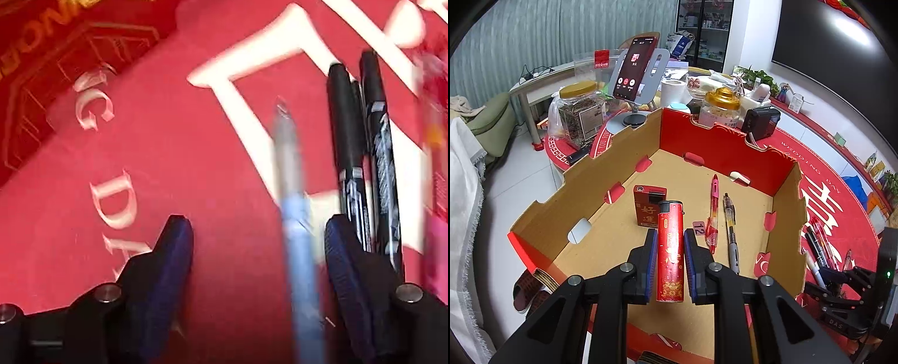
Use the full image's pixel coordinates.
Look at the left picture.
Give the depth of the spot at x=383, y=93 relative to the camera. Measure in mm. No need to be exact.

Close to 137 millimetres.

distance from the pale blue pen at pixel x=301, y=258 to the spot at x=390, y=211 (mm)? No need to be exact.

I'd say 36 millimetres.

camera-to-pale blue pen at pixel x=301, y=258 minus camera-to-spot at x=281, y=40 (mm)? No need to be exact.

Roughly -38 millimetres.

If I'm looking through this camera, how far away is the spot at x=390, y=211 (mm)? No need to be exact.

I'd say 121 millimetres.

